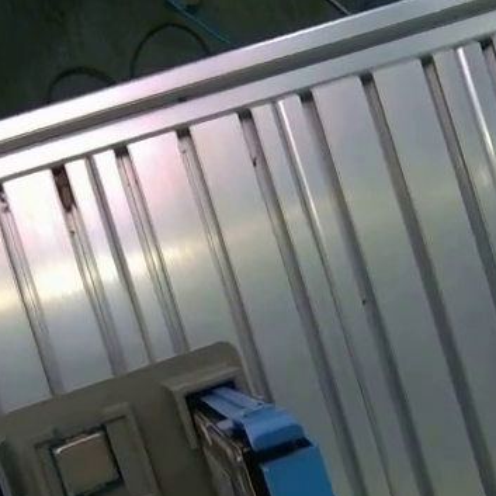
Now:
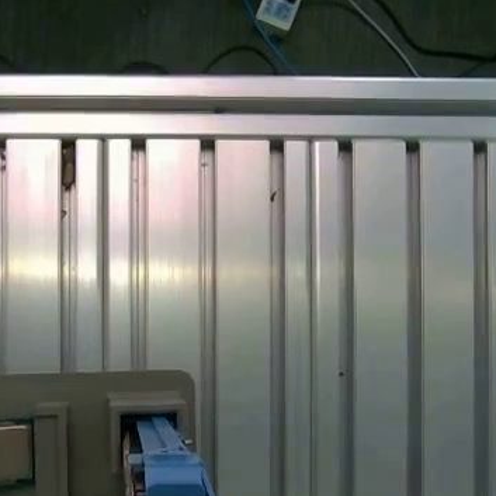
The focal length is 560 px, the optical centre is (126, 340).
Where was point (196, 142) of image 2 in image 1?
[172, 134]
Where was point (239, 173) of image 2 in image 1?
[218, 149]
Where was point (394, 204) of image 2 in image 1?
[365, 135]
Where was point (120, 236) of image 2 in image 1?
[129, 239]
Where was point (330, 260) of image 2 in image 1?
[323, 202]
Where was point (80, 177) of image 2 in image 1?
[78, 196]
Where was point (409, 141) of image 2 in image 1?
[362, 74]
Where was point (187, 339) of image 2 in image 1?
[217, 311]
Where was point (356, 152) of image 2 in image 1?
[317, 99]
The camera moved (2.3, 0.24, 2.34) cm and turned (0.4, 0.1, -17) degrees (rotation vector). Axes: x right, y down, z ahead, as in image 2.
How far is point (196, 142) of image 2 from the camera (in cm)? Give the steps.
In image 1: (172, 134)
Lens distortion: small
Corrected for the turn = (172, 134) rotated by (-0.4, -0.1, 17) degrees = (228, 161)
Shift in x = 228 - 196 = 32 px
Pixels from centre = 228 - 126 = 102 px
Depth = (focal length * move right - pixels from centre * move ahead) / shift = (560 * 2.3 - 102 * 2.34) / 32 = (1288 - 238.68) / 32 = 1049.32 / 32 = 32.8 cm
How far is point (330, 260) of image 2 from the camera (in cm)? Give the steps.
In image 1: (323, 202)
Lens distortion: small
Corrected for the turn = (323, 202) rotated by (-0.4, -0.1, 17) degrees = (353, 269)
Shift in x = 353 - 330 = 23 px
Pixels from centre = 353 - 126 = 227 px
Depth = (focal length * move right - pixels from centre * move ahead) / shift = (560 * 2.3 - 227 * 2.34) / 23 = (1288 - 531.18) / 23 = 756.82 / 23 = 32.9 cm
